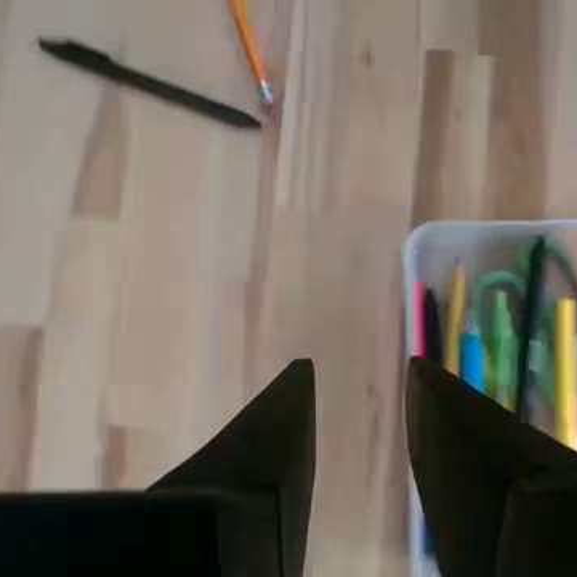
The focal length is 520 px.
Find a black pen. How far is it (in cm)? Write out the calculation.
Position in the image: (79, 55)
Endpoints: (41, 39), (253, 127)
Apparent size = √((253 − 41)² + (127 − 39)²) = 230 px
True size ≈ 14.3 cm
Distance = focal length × true size ÷ apparent size = 520 × 14.3 ÷ 230 = 32.3 cm
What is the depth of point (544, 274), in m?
0.31
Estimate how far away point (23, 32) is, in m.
0.32
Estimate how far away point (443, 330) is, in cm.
31.4
